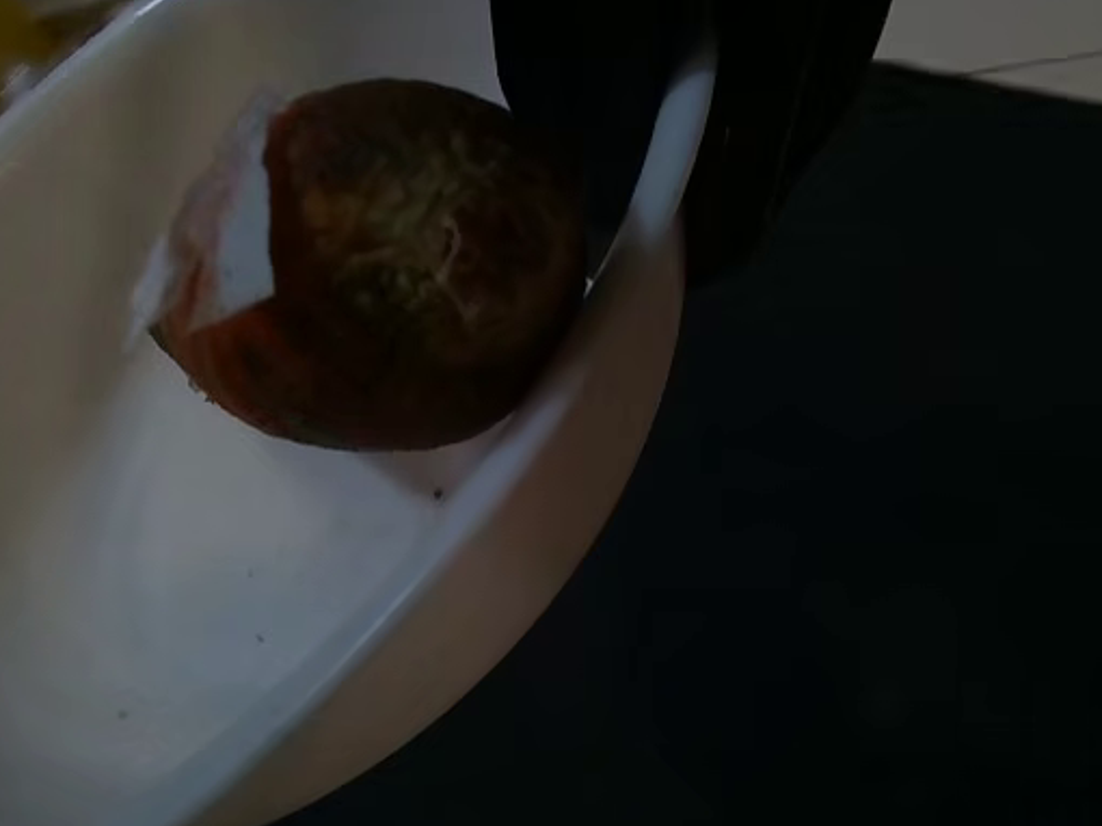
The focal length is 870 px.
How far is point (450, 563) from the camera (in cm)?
6.7
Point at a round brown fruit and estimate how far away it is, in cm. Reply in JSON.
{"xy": [426, 228], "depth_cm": 7.1}
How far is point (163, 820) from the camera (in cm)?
6.3
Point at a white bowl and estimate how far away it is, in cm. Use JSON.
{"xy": [173, 619], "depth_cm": 13.7}
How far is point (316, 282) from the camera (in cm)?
7.2
